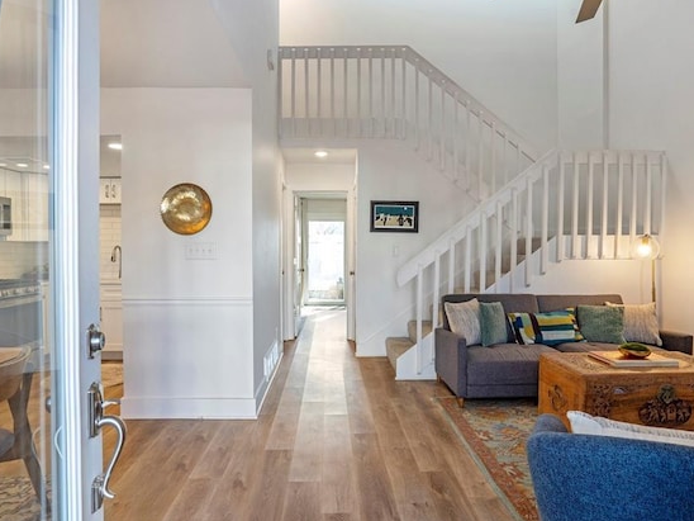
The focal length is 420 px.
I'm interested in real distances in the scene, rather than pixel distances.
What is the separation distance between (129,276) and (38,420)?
2.56m

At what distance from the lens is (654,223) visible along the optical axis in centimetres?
416

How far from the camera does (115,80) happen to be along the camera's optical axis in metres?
2.85

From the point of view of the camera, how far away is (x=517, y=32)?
5.79 meters

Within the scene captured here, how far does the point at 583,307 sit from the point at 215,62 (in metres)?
3.64

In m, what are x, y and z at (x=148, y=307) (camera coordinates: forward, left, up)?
(3.05, 1.46, -0.34)

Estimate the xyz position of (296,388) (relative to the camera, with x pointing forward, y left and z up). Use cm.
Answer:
(377, 46, -116)

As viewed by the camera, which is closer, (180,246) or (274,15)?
(180,246)

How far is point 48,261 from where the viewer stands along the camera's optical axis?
721 millimetres

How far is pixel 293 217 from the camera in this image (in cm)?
581

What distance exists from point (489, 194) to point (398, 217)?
1102mm

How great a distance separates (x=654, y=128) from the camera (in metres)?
4.31

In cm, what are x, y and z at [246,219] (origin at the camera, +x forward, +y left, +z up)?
(306, 74, 30)

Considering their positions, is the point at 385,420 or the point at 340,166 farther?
the point at 340,166

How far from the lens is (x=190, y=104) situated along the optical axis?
3.03 metres

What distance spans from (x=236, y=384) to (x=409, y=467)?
140 centimetres

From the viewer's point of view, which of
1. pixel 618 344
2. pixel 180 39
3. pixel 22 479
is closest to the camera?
pixel 22 479

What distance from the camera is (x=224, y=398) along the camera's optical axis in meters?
3.09

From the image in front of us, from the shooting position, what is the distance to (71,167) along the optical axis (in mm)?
729

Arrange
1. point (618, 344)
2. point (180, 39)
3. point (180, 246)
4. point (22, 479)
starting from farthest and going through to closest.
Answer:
point (618, 344) → point (180, 246) → point (180, 39) → point (22, 479)

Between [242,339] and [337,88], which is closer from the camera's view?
[242,339]

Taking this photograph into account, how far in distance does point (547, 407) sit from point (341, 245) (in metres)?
7.08

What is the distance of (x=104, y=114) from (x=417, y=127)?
3.21 meters
